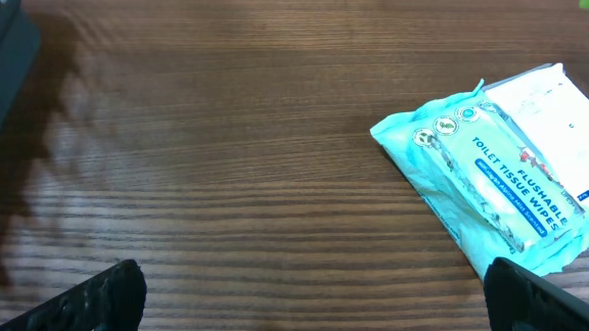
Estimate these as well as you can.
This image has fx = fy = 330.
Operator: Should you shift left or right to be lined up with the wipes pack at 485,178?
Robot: Right.
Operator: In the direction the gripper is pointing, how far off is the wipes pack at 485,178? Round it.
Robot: 9 centimeters.
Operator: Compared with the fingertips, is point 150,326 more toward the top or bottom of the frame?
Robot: Bottom.
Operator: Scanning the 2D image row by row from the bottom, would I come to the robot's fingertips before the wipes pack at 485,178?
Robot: Yes.
